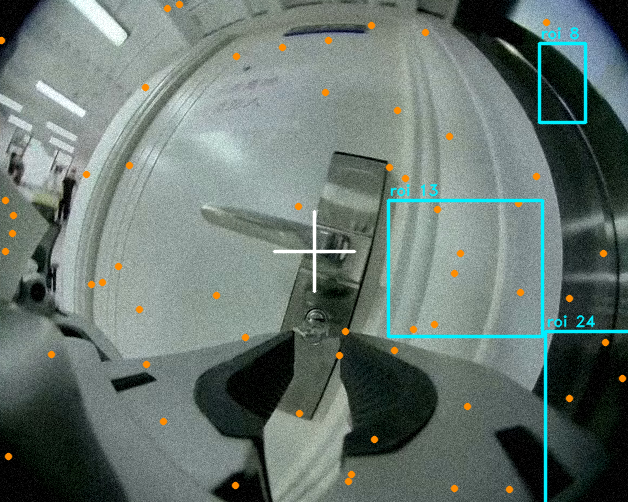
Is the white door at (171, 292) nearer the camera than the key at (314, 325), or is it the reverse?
The key
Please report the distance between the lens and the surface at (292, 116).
217mm
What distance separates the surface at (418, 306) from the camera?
121mm
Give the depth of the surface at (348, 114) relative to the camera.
201mm
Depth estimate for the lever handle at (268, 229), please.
118mm
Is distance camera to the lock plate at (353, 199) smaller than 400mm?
Yep
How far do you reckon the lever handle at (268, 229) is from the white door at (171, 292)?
220mm
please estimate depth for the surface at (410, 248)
133mm
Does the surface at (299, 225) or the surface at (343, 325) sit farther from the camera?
The surface at (343, 325)
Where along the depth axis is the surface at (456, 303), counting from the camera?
109mm
